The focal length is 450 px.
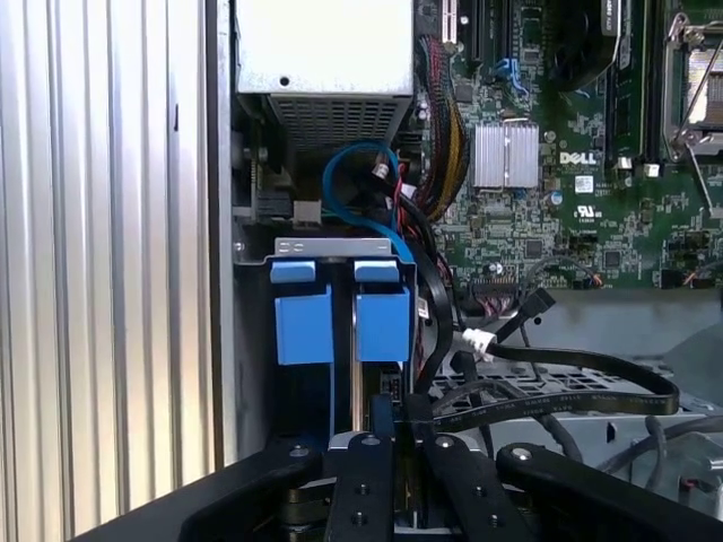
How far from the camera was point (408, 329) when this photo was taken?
6.82 inches

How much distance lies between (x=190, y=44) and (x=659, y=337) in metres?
0.406

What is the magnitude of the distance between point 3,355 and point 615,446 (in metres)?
0.401

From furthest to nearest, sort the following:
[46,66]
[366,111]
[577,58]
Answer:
[46,66], [577,58], [366,111]

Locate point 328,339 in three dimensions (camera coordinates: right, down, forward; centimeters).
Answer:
(-1.3, 2.4, 17.1)

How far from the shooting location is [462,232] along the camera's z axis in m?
0.307

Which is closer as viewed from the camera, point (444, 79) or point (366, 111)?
point (366, 111)

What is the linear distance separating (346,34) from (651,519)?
0.526 ft

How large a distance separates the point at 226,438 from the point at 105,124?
259 mm

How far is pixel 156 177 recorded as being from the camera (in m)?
0.315

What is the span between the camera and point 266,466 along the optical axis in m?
0.102

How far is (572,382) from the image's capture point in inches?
11.65

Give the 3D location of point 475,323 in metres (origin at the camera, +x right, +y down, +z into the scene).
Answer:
(0.078, 0.033, 0.309)

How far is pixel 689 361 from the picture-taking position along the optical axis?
0.900 ft

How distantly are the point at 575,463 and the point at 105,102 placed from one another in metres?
0.350

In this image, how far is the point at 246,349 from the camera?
187mm

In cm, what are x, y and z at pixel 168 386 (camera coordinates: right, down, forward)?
(-14.0, 8.0, 32.2)

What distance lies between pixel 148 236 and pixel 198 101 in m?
0.103

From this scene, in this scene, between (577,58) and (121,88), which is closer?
(577,58)

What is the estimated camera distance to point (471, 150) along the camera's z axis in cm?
30.3

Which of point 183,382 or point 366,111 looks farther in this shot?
point 183,382

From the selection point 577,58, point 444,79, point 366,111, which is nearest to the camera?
point 366,111

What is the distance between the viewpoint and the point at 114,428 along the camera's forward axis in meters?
0.321
